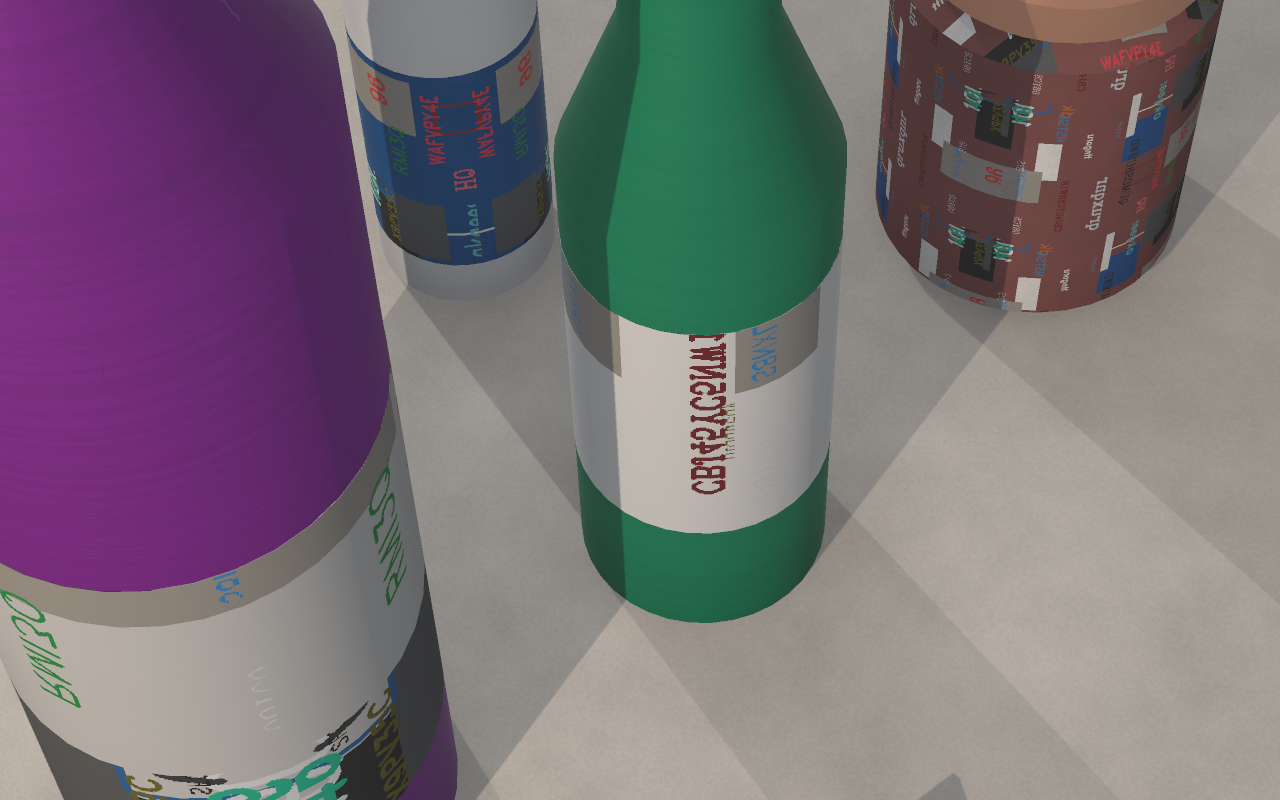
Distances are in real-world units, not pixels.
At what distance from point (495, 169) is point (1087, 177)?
0.145 metres

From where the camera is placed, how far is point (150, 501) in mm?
436

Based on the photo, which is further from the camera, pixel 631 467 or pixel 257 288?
pixel 631 467

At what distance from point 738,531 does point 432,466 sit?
96 millimetres

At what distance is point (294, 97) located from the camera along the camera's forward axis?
0.407m

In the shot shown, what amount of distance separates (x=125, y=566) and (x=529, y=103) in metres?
0.227

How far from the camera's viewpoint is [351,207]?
433 millimetres

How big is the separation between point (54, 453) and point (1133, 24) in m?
0.285

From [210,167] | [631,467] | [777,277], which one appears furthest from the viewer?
[631,467]

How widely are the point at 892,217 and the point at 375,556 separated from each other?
0.234m

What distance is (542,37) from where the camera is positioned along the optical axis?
2.438 ft

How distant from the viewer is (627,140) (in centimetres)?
50.8

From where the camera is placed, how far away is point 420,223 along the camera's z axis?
666 mm

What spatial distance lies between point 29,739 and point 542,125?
7.69 inches

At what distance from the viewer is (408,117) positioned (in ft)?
2.075

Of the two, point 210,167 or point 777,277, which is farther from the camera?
point 777,277

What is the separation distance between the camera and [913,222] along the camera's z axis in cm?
67.1

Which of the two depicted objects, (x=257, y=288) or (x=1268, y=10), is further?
(x=1268, y=10)

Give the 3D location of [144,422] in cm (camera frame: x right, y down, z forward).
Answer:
(-7.9, 0.4, 41.8)

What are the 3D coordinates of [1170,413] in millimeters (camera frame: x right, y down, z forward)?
(134, 3, 662)

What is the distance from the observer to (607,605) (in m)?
0.634

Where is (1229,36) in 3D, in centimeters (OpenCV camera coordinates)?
(16.6, -10.2, 73.7)

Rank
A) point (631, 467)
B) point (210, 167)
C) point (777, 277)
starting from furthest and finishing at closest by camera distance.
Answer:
point (631, 467)
point (777, 277)
point (210, 167)
